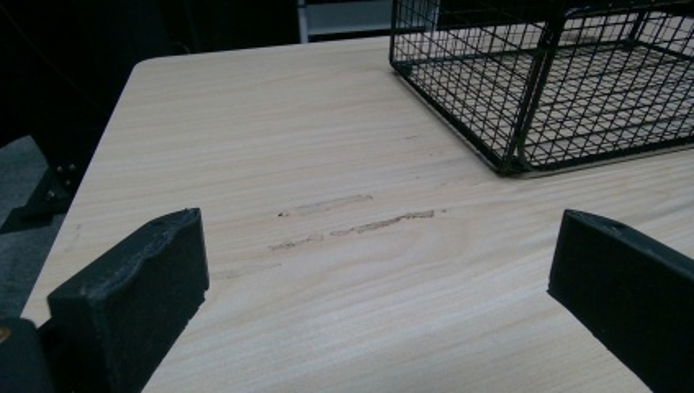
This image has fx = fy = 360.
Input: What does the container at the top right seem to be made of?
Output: It seems to be made of black metal wire.
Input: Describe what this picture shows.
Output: A black wire mesh basket sits on a pale, wood-grained table with some dark marks on its surface, seen between two dark gripper fingers.
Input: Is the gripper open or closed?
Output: It is open.
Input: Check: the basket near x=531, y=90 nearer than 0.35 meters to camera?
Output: Yep
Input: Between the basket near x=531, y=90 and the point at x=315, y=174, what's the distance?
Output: 0.136 meters
